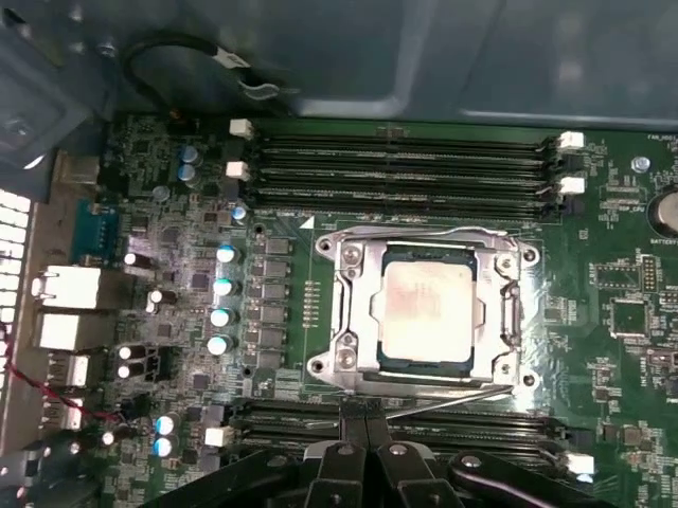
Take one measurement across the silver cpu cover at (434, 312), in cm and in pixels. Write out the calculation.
Actual size: about 8.3 cm
Edge pixels: (333, 305), (520, 318)
Apparent size = sqrt((520 - 333)^2 + (318 - 305)^2) = 187 px
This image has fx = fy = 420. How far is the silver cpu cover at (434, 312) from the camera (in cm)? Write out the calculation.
Distance = focal length * actual size / apparent size = 420 * 8.3 / 187 = 18.6 cm
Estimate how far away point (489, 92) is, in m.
0.178
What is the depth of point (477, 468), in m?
0.104
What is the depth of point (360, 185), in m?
0.196
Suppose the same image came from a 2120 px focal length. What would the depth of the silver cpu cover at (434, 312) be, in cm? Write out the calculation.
Distance = focal length * actual size / apparent size = 2120 * 8.3 / 187 = 94.1 cm
